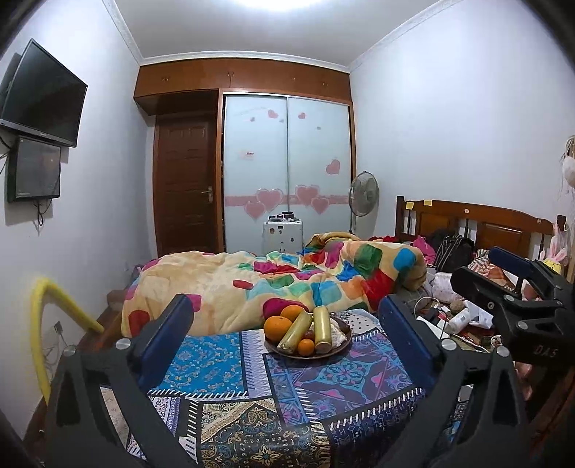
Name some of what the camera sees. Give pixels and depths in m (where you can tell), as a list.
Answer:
- black fan (363, 196): 2.013 m
- small orange (306, 346): 0.403 m
- quilt (272, 284)
- patterned cloth (322, 390): 0.313 m
- large orange (276, 327): 0.455 m
- frosted wardrobe doors (282, 171): 2.335 m

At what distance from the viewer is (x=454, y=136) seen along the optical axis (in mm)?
1136

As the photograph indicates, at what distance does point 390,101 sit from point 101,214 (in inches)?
109.42

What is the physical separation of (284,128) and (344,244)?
65.99 inches

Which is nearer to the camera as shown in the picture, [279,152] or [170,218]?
[279,152]

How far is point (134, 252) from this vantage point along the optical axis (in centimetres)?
206.9

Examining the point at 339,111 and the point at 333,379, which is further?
the point at 339,111

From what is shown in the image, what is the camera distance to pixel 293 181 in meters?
2.374

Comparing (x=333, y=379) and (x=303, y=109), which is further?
(x=303, y=109)

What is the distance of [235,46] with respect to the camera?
5.839 feet

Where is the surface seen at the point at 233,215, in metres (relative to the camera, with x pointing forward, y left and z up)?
(2.285, 0.557, 0.195)

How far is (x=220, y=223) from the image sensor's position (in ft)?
7.276

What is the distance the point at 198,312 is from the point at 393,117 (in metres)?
2.153

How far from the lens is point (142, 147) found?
2.256 m

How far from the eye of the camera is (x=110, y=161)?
4.879ft

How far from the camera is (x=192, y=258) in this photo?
1.082 m

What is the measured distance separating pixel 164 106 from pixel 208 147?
82.9cm

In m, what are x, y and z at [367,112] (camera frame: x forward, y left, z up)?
(2.106, -0.889, 1.338)
